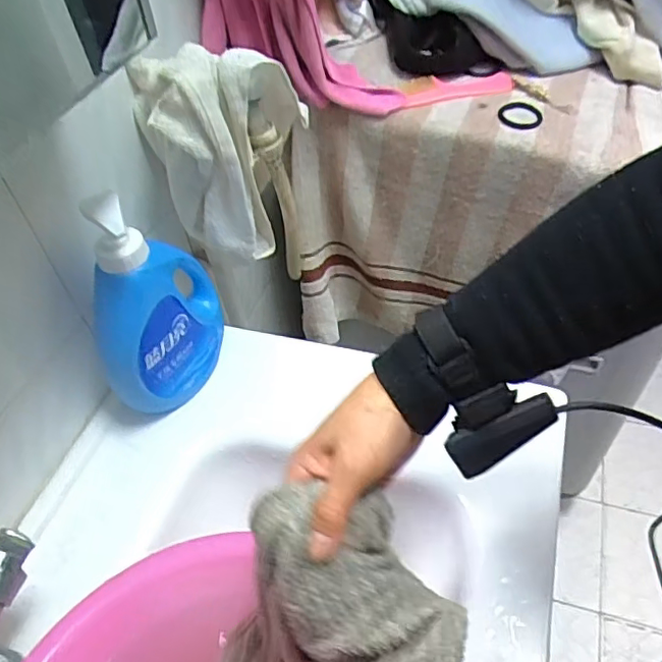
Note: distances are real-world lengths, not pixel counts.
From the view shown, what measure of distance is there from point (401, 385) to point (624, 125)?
608 mm

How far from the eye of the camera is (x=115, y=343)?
540 mm

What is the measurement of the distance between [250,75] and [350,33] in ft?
1.20

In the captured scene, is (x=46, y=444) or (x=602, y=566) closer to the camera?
(x=46, y=444)

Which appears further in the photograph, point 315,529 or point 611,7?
point 611,7

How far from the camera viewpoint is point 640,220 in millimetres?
311

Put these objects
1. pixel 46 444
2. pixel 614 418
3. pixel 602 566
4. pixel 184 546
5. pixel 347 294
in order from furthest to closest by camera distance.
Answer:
pixel 602 566 → pixel 614 418 → pixel 347 294 → pixel 46 444 → pixel 184 546

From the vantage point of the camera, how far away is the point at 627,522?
4.314 feet

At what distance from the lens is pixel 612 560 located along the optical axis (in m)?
1.27

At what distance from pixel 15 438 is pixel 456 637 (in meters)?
0.42

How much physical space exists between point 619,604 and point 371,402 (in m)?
1.15

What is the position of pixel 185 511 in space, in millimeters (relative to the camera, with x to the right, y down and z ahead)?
(-152, 189, 607)

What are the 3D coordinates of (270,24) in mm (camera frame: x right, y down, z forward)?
(-71, -360, 682)

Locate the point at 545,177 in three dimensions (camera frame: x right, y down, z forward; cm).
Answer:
(26.4, -18.9, 71.4)

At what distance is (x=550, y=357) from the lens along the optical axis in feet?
1.17

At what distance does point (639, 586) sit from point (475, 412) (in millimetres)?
1139

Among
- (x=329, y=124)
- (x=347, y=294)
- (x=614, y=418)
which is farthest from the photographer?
(x=614, y=418)

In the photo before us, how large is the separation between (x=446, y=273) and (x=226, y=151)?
41.0 cm

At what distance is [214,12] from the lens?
0.70 metres

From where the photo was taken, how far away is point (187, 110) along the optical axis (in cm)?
54.5

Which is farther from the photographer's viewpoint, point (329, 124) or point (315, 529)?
point (329, 124)

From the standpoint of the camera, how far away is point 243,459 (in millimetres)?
612

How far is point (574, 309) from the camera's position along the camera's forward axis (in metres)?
0.33
